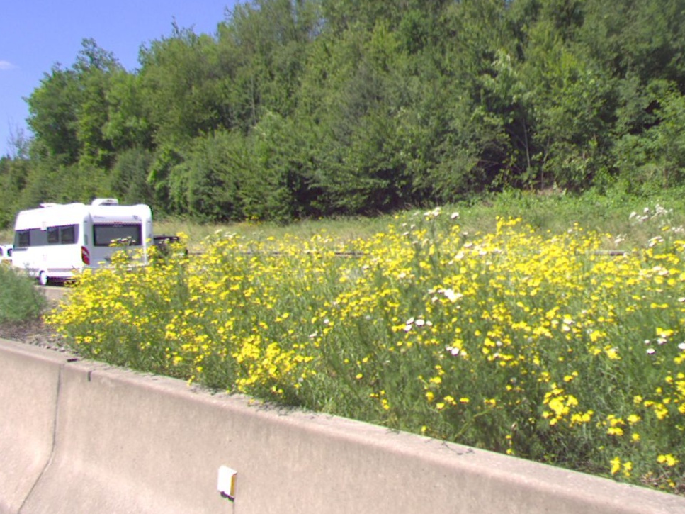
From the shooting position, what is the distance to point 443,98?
39957mm

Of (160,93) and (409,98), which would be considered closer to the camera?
(409,98)

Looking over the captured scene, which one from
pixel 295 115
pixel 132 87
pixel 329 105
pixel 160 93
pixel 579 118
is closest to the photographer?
pixel 579 118

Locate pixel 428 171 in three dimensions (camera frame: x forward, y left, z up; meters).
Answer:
(36.34, -4.52, 4.29)

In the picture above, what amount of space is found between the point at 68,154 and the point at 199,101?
95.5 ft

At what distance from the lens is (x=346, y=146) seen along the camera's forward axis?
42354 millimetres

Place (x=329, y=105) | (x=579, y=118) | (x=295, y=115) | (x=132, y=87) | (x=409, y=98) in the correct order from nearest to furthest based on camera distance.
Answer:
(x=579, y=118) < (x=409, y=98) < (x=329, y=105) < (x=295, y=115) < (x=132, y=87)

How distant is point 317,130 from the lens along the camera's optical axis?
157 ft

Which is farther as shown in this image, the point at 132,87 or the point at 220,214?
the point at 132,87

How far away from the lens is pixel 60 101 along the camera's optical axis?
83.3 meters

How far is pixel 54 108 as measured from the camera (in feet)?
272

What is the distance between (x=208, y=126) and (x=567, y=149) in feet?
123

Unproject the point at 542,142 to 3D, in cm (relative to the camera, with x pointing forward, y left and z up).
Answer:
(3784, -1103, 616)

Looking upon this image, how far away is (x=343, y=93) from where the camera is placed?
4639 centimetres

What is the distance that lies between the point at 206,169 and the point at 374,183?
1833 cm

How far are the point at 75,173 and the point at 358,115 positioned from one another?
4522 cm

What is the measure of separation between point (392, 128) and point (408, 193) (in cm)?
370

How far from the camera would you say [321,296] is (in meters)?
4.03

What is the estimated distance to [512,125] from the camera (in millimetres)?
40053

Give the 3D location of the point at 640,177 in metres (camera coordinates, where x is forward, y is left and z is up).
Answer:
(34.26, -15.17, 3.91)

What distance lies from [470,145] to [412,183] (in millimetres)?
4299

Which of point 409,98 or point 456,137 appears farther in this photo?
point 409,98

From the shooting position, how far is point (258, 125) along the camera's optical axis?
59.5 metres
